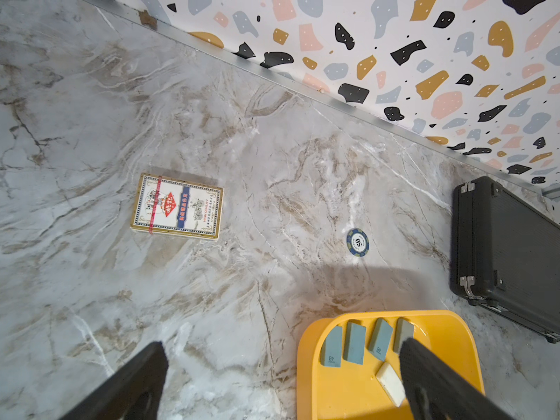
Q1. How much do the fingers need to go left or right to get in line with the card pack at (176, 207)? Round it.
A1. Left by 12 centimeters.

Q2. Can you tell how far the card pack at (176, 207) is from the camera? Round it.
A2. 26 centimeters.

